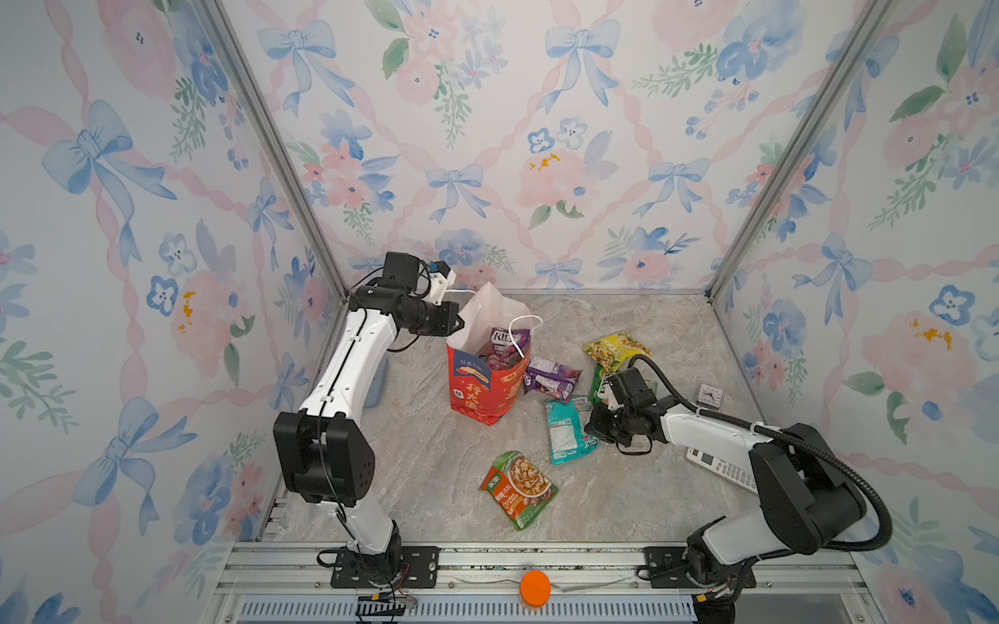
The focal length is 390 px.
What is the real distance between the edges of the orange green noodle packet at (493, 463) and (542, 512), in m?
0.15
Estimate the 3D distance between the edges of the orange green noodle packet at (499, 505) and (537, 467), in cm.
11.7
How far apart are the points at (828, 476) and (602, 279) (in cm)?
85.5
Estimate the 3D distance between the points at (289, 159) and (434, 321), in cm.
58.0
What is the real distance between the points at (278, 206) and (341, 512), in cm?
75.7
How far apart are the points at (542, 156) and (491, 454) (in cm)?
72.3
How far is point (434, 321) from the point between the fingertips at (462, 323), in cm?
11.6
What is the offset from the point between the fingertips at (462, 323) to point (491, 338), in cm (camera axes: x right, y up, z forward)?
5.9, -3.3, 10.5
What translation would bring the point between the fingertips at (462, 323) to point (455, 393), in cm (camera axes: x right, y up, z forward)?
-2.3, -16.0, 4.9
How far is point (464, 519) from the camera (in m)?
0.82
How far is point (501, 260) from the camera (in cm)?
118.5
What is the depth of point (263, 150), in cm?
87.5
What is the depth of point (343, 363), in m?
0.51
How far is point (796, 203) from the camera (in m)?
0.93
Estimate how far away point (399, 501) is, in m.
0.84
